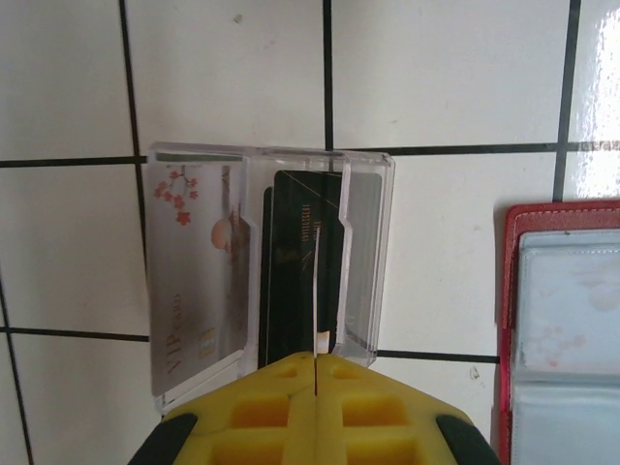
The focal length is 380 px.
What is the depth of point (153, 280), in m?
0.133
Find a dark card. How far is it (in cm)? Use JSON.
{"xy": [302, 203], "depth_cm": 14.9}
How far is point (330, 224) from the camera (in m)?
0.153
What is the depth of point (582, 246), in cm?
16.0
